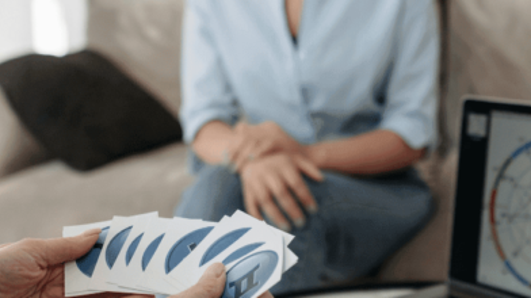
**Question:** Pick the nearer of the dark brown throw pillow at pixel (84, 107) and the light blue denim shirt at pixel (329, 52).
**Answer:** light blue denim shirt

